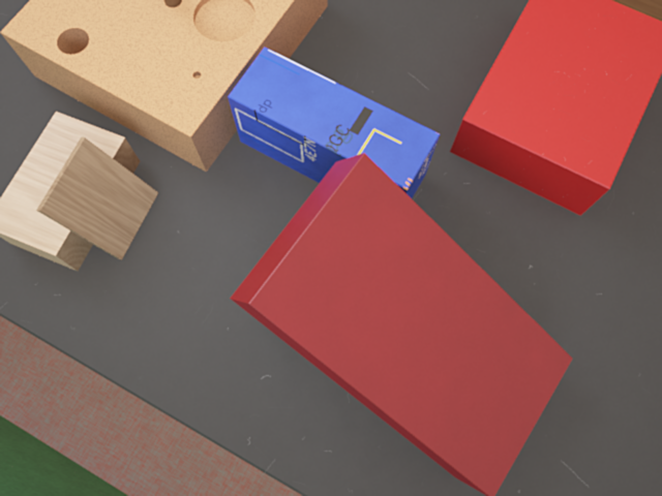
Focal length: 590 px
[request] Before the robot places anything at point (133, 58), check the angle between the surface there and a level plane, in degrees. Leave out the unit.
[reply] 0
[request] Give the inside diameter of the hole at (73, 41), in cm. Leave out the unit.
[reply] 3
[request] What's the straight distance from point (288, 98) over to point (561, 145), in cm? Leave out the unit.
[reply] 23
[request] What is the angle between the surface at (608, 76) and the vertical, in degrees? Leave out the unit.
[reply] 90
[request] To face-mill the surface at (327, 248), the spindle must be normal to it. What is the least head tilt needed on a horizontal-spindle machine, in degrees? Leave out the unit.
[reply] 60
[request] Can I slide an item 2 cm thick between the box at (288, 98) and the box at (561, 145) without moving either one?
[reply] Yes
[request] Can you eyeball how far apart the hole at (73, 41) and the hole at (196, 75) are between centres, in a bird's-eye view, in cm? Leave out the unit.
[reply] 11
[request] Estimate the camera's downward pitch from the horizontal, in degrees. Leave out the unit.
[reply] 71
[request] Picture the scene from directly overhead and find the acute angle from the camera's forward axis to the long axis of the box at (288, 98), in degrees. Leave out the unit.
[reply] 60
